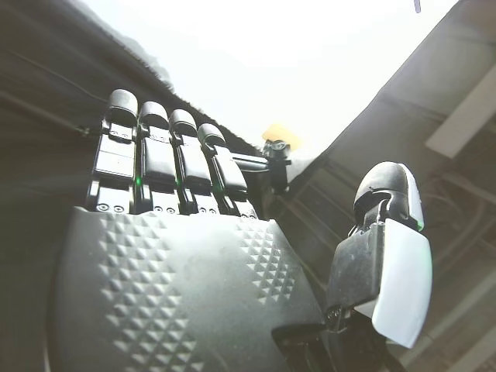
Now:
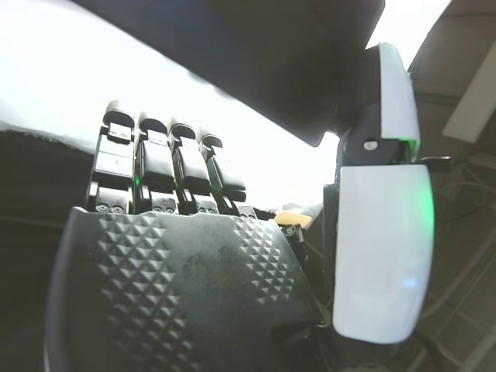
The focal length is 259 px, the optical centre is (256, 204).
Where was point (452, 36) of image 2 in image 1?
[453, 57]
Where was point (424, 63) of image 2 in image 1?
[422, 77]
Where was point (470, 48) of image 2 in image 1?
[466, 72]
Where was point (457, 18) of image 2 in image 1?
[461, 41]
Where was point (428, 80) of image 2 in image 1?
[422, 94]
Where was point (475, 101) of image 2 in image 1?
[461, 121]
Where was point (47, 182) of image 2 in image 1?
[16, 50]
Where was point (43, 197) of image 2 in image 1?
[6, 65]
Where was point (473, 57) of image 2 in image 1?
[467, 81]
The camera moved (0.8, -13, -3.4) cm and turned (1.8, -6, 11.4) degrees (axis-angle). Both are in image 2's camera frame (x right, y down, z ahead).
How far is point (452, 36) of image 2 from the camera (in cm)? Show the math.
Same point in image 1: (453, 57)
Lens distortion: too large to triangulate
Estimated depth ~ 187.7 cm
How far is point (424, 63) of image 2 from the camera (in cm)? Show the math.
Same point in image 1: (422, 77)
Lens distortion: too large to triangulate
Estimated depth ~ 199.7 cm
